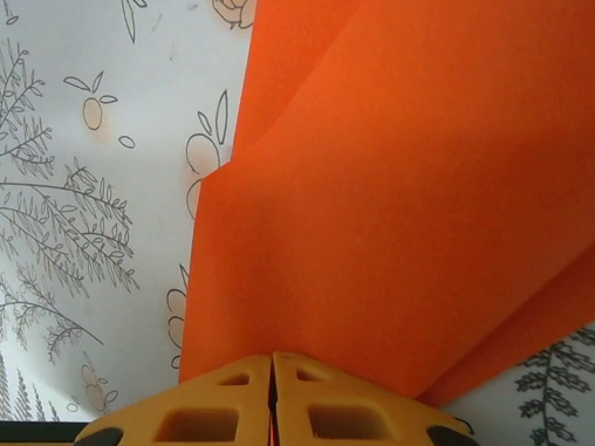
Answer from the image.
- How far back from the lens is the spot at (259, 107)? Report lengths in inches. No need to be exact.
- 3 inches
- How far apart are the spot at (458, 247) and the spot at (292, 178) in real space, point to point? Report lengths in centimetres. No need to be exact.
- 3 centimetres
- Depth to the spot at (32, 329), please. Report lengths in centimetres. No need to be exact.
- 17 centimetres
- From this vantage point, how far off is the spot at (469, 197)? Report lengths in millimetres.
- 62 millimetres
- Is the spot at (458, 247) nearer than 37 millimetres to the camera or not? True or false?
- False
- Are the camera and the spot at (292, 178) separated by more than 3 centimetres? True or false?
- True
